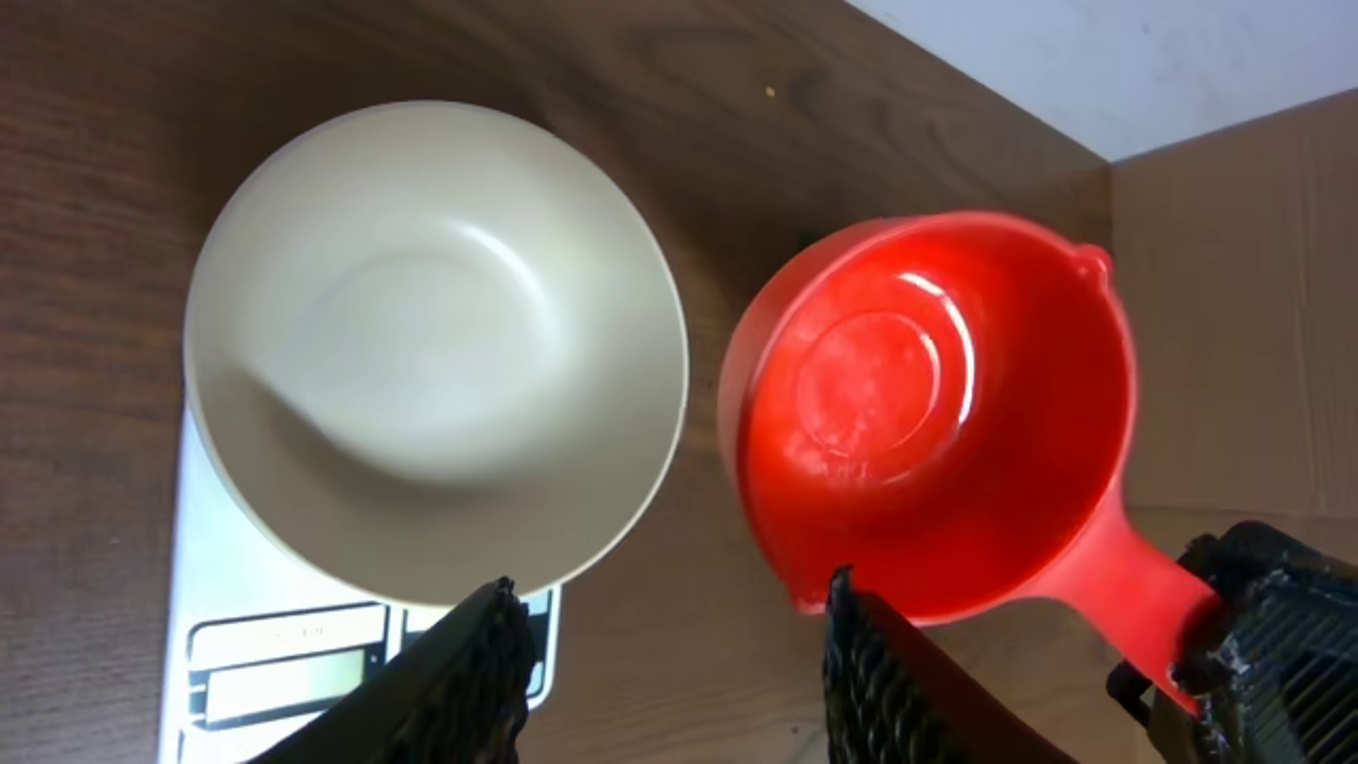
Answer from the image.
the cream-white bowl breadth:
0.17 meters.
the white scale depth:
0.26 meters.
